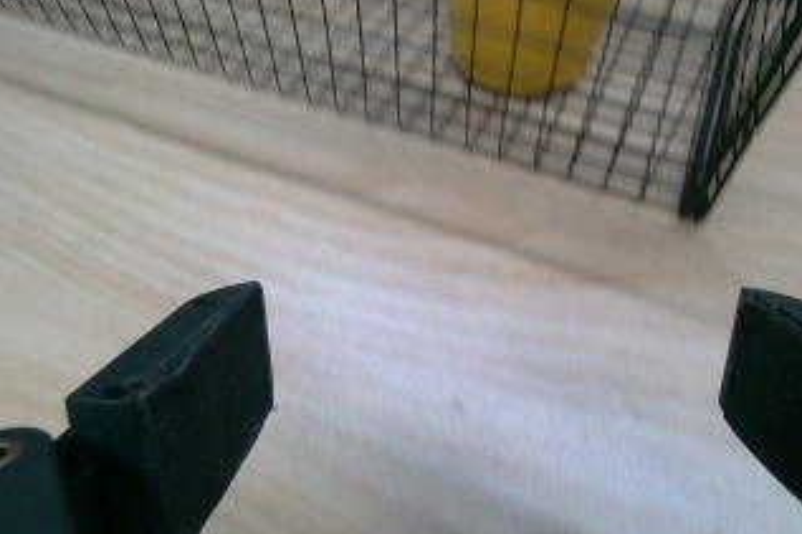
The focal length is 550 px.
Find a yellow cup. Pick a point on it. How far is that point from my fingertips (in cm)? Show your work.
Where the fingertips would meet: at (495, 335), depth ≈ 11.2 cm
Yellow cup: at (494, 26), depth ≈ 19.8 cm
Forward = object depth - fingertip depth = 19.8 - 11.2 = 8.6 cm
Right of the fingertips ≈ 0.7 cm
Down from the fingertips ≈ -10.6 cm
Total distance = √(forward² + right² + down²) = √(8.6² + 0.7² + (-10.6)²) = 13.7 cm
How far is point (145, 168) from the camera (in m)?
0.20
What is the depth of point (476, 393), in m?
0.15
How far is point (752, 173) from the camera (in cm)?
20.3
